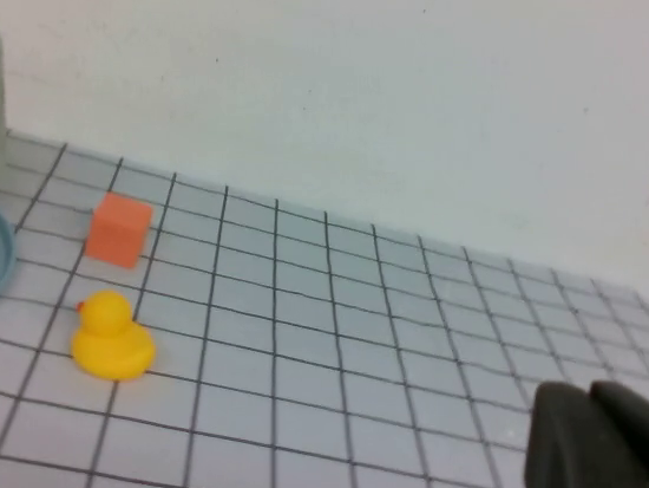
(1) How far does the duck lie from the point of view of this shot, in centimetres? A rough figure will do.
Solution: 44
(2) What's the minimum gripper opening that fits around the orange block, in centimetres? A rough figure will do.
Solution: 4
(3) To grasp the duck, what opening width is needed, in centimetres? A rough figure will do.
Solution: 4
